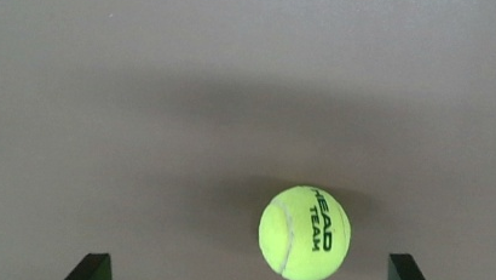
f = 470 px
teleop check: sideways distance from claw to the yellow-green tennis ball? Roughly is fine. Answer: 27 mm right
